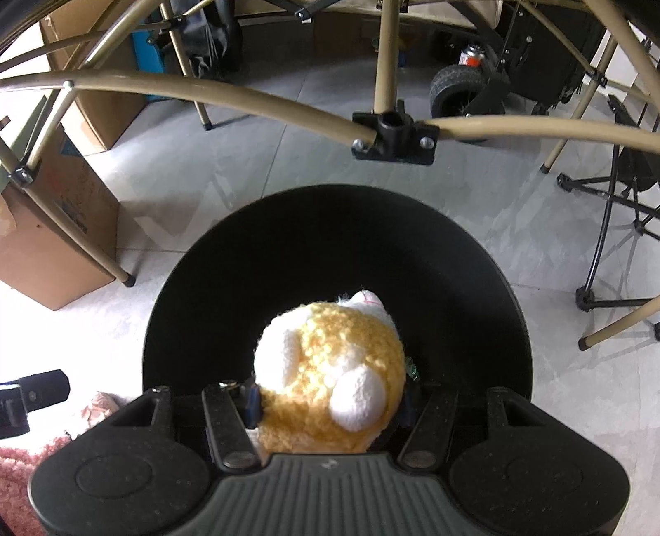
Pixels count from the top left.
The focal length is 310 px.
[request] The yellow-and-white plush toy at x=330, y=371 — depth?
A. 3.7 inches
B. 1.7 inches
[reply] A
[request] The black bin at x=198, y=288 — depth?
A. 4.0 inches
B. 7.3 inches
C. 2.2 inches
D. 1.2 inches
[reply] B
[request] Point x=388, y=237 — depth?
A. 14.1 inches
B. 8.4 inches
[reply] B
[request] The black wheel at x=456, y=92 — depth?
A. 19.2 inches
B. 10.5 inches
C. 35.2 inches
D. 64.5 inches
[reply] A
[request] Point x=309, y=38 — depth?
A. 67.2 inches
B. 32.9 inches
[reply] B
